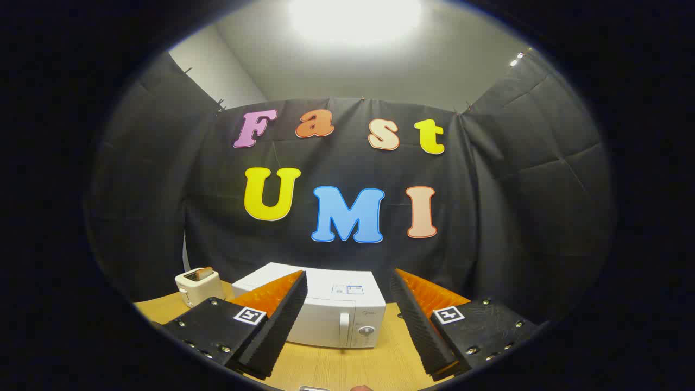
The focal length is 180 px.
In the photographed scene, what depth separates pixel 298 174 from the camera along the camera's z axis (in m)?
0.87

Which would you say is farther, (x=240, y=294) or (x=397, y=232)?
(x=397, y=232)

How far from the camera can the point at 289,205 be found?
83.5 centimetres

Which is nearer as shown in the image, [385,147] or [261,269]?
[261,269]

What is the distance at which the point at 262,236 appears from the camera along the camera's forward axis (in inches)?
31.27

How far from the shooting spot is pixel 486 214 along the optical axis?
0.64 m

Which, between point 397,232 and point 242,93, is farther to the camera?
point 242,93

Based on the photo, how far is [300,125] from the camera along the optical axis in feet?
3.06

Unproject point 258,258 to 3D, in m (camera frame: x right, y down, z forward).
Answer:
(-0.474, 0.325, 0.767)

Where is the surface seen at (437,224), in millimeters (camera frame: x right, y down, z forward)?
(425, 125, 809)

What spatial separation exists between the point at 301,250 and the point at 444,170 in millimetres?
876

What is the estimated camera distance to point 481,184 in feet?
2.27

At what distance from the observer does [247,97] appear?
1.62m

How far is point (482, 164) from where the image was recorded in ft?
2.33

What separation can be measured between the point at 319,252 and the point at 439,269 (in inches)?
23.51

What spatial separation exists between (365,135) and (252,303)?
38.40 inches

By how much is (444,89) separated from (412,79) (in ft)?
1.50

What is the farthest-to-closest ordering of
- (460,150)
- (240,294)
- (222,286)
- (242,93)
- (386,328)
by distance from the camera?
(242,93) > (460,150) > (222,286) > (386,328) > (240,294)

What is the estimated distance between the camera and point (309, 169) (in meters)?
0.88

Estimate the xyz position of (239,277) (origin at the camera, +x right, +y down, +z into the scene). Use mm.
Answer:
(-605, 459, 732)

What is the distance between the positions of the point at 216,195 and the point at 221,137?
487mm

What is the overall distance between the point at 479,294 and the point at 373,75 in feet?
8.48

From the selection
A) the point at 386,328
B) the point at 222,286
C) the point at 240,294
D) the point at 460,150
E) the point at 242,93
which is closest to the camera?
the point at 240,294
